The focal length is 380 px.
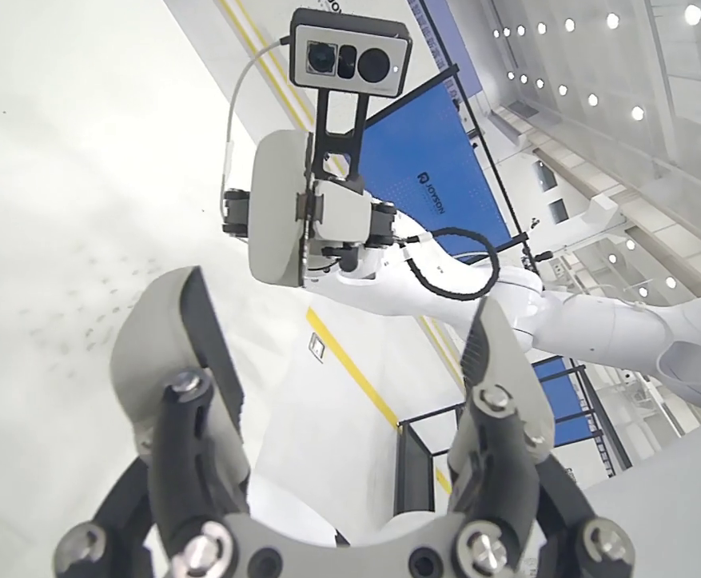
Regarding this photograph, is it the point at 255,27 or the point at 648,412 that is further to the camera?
the point at 648,412

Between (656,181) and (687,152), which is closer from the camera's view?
(687,152)

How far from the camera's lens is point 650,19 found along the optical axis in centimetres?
405.3

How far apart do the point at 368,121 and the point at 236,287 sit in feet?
8.838

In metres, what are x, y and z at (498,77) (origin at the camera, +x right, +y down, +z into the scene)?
(2.602, -3.729, 6.699)

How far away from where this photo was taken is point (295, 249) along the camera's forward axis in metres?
0.143

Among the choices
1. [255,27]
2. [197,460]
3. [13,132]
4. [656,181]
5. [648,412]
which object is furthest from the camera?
[656,181]

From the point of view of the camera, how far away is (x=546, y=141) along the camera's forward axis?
21.427 ft

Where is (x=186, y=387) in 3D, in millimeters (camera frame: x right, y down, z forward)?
(-38, 23, 87)

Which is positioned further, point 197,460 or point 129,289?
point 129,289

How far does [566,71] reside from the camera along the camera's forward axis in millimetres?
5895

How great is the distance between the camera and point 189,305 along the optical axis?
0.340 ft

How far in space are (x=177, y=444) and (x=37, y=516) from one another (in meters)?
0.219

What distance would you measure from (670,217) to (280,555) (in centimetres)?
686.1

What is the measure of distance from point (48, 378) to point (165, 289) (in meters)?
0.203

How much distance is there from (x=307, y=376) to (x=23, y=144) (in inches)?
60.59

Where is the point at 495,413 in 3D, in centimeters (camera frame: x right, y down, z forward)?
(3.4, 2.9, 8.7)

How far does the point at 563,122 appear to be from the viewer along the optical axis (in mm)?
6448

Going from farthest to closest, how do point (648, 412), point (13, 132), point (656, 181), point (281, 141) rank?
point (656, 181)
point (648, 412)
point (13, 132)
point (281, 141)

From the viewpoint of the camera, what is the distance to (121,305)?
30.5cm

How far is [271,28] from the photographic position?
2615 mm

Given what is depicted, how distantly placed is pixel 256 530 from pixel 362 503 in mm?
1923

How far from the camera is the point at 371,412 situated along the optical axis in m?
2.166
